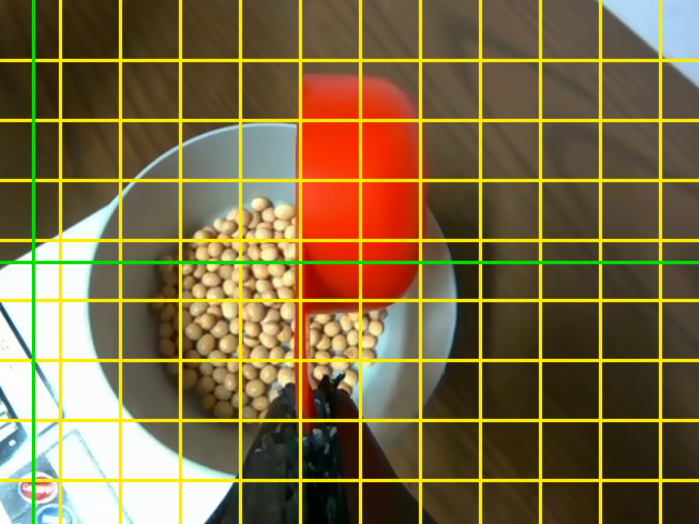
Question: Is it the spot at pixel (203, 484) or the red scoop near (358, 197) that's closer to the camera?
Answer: red scoop near (358, 197)

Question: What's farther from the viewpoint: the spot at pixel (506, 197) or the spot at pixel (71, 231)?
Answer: spot at pixel (506, 197)

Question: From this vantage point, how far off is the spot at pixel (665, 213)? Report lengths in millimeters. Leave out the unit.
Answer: 297

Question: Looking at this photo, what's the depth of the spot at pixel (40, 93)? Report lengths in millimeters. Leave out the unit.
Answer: 251

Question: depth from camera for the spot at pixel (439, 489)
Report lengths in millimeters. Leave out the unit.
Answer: 224

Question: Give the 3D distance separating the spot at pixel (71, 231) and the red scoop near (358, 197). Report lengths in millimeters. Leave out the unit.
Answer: 168

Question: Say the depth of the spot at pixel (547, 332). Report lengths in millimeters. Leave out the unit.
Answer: 259

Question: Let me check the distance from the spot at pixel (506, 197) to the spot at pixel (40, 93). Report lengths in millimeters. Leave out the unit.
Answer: 269

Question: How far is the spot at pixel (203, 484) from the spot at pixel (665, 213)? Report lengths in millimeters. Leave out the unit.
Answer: 290

